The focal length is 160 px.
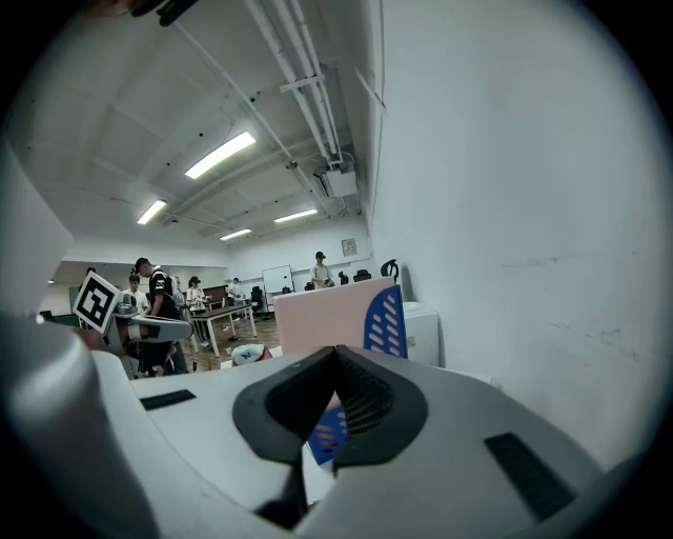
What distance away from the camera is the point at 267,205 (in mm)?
4518

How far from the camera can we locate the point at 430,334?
28.54 inches

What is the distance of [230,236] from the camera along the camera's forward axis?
4.787 metres

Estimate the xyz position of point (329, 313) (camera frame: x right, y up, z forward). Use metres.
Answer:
(-0.007, -0.077, 0.256)

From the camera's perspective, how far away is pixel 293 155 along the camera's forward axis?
2664 mm

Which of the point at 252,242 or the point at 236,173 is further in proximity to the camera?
the point at 252,242

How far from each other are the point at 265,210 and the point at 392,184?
15.006 feet

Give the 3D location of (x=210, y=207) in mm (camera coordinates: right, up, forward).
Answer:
(-3635, 1735, 3838)

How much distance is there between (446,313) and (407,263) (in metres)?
0.655

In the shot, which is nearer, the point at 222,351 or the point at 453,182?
the point at 453,182

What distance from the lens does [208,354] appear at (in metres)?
2.494

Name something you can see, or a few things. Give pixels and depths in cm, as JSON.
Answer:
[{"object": "folder", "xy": [315, 315], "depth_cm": 24.7}]

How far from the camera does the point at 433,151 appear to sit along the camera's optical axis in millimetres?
481

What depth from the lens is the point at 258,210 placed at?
15.173 feet

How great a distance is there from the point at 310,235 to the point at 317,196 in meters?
1.467

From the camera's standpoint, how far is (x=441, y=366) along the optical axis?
0.695 meters

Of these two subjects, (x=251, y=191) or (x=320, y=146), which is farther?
(x=251, y=191)

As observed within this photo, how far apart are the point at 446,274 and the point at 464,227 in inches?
10.07
